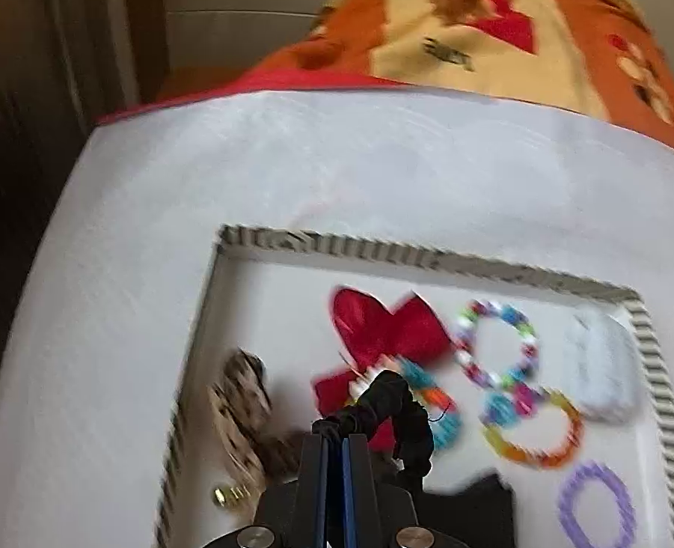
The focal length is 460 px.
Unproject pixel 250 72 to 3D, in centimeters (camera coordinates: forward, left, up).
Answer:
(38.0, 7.6, 18.2)

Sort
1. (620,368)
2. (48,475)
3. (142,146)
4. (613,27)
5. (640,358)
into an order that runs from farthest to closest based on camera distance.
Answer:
(613,27) → (142,146) → (640,358) → (620,368) → (48,475)

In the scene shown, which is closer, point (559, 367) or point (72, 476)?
point (72, 476)

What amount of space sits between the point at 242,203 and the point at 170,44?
1.637ft

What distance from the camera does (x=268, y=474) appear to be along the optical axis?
219 mm

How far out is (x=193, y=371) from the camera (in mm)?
247

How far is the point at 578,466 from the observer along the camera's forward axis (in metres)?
0.26

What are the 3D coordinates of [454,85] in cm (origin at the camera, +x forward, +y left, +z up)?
(40.0, -10.9, 18.0)

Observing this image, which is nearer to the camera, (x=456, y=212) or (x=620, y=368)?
(x=620, y=368)

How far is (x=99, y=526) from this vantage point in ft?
0.66

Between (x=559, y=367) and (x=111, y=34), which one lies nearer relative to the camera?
(x=559, y=367)

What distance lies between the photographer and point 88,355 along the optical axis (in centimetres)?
26.1

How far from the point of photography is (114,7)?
1.616 feet

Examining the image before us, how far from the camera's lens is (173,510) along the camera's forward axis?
0.656 ft

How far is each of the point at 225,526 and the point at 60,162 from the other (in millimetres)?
470

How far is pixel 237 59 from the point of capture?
2.270 feet

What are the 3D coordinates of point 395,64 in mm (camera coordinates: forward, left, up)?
(392, -53, 194)

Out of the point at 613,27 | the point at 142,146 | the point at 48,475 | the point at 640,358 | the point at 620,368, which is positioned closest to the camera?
the point at 48,475

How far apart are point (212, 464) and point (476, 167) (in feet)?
1.00

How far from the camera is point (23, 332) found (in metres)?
0.26

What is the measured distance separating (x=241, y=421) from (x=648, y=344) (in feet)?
0.99

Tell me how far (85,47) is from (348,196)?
0.42 meters

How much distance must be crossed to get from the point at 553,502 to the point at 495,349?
0.11m
